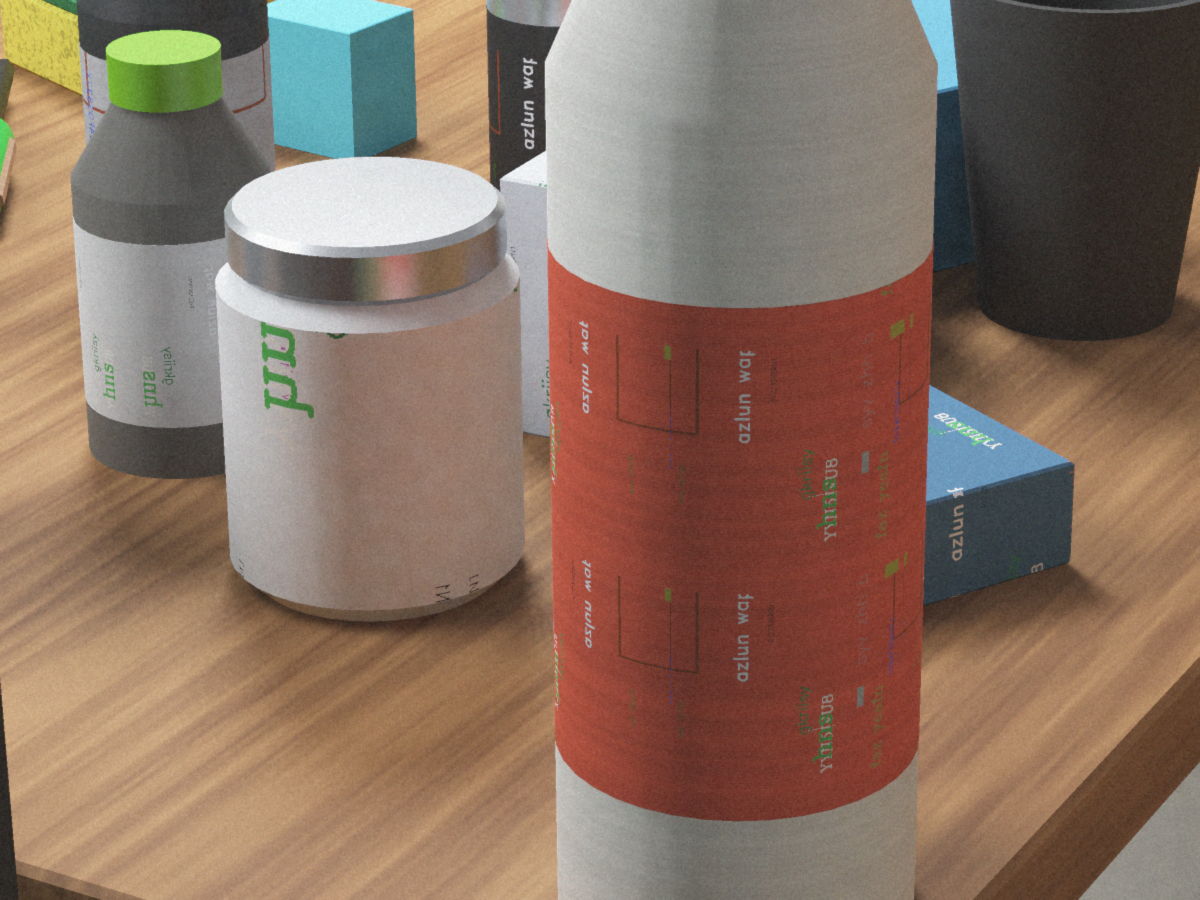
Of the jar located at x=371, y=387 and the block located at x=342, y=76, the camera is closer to the jar.
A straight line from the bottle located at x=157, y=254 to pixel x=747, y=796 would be 30 cm long.
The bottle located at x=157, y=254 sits 97 cm from the camera.
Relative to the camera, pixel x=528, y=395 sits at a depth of 102 cm.
